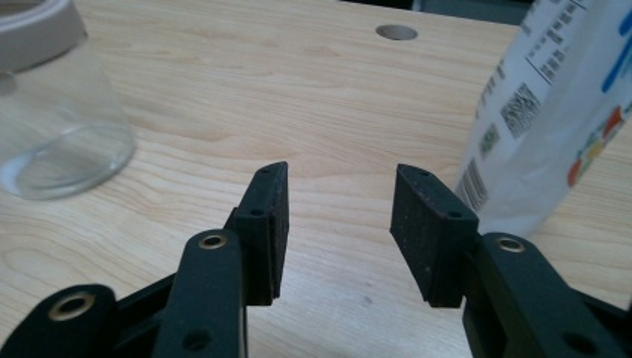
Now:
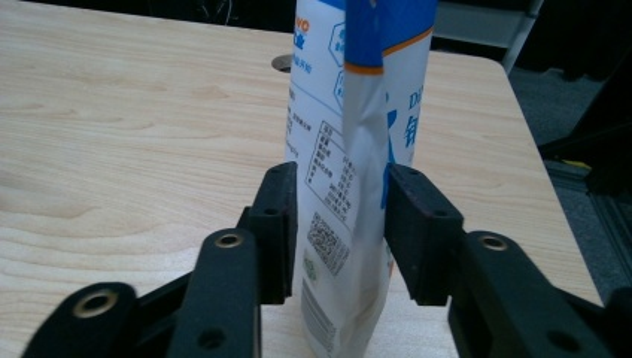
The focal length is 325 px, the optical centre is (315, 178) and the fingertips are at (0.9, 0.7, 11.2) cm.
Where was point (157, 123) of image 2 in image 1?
[276, 72]
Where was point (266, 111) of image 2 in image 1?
[379, 69]
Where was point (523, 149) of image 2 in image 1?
out of view
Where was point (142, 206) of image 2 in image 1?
[276, 137]
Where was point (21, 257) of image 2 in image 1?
[174, 167]
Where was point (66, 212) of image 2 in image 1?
[207, 136]
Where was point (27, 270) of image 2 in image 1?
[182, 178]
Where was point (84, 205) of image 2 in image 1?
[222, 131]
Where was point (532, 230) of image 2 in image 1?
out of view
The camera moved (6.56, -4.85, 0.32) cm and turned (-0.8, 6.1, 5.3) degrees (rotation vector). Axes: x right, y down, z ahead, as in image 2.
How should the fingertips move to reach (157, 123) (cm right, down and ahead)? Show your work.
Match in image 1: (276, 72)
Lens distortion: small
Without the rotation = (276, 72) rotated by (0.8, -6.1, -5.3) degrees = (230, 71)
Parallax in x = 230 - 157 = 73 px
Pixels from centre = 230 - 315 = -85 px
Depth = (focal length * move right - pixels from centre * move ahead) / parallax = (325 * 6.56 - (-85) * 0.32) / 73 = (2132 - (-27.2)) / 73 = 2159.2 / 73 = 29.6 cm
Right of the camera = (x - centre x) * depth / focal length = (157 - 315) * 29.6 / 325 = -14.4 cm
Down from the camera = (y - centre y) * depth / focal length = (123 - 178) * 29.6 / 325 = -5.0 cm
From the fingertips = (right, down, depth) - fingertips = (-14.4, -5.0, 29.6) - (0.9, 0.7, 11.2) = (-15.3, -5.7, 18.4) cm
Between the fingers? no
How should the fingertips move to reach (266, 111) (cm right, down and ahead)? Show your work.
Match in image 1: (379, 69)
Lens distortion: small
Without the rotation = (379, 69) rotated by (0.8, -6.1, -5.3) degrees = (334, 62)
Parallax in x = 334 - 266 = 68 px
Pixels from centre = 334 - 315 = 19 px
Depth = (focal length * move right - pixels from centre * move ahead) / parallax = (325 * 6.56 - 19 * 0.32) / 68 = (2132 - 6.08) / 68 = 2125.92 / 68 = 31.3 cm
Right of the camera = (x - centre x) * depth / focal length = (266 - 315) * 31.3 / 325 = -4.7 cm
Down from the camera = (y - centre y) * depth / focal length = (111 - 178) * 31.3 / 325 = -6.5 cm
From the fingertips = (right, down, depth) - fingertips = (-4.7, -6.5, 31.3) - (0.9, 0.7, 11.2) = (-5.6, -7.2, 20.1) cm
Between the fingers? no
